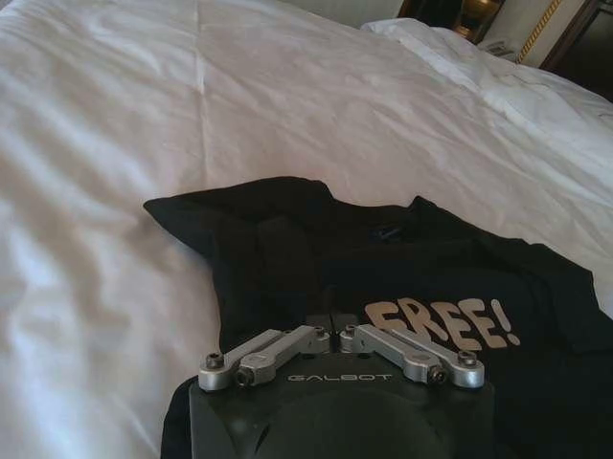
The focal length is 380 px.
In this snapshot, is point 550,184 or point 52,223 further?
point 550,184

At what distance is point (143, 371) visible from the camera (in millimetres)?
218

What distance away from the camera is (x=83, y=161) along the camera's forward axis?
35.8 cm

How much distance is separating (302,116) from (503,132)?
1.839 feet

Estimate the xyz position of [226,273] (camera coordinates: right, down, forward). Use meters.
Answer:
(-0.060, 0.028, 0.276)

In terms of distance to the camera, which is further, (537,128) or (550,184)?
(537,128)

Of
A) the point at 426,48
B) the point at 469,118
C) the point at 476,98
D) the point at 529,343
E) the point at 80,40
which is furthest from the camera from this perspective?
the point at 426,48

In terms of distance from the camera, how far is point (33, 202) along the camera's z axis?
0.302 m

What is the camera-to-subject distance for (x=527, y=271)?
409 mm

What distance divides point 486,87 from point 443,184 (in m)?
0.714

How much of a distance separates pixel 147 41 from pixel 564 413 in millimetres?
742

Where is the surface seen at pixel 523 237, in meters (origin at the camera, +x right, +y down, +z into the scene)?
(0.326, 0.003, 0.571)

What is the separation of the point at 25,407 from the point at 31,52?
48.8cm

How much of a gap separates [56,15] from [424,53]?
3.744 ft

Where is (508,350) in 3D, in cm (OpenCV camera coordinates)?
(18.7, 10.8, 35.3)

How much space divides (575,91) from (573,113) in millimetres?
789

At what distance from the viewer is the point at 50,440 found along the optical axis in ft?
0.616

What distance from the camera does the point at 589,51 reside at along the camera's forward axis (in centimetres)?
178.0

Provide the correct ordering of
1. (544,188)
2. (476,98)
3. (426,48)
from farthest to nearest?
(426,48), (476,98), (544,188)

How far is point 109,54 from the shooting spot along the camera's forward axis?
563mm

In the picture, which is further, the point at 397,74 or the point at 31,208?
the point at 397,74

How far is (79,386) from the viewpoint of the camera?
0.206m

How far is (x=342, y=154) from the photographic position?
0.538 m
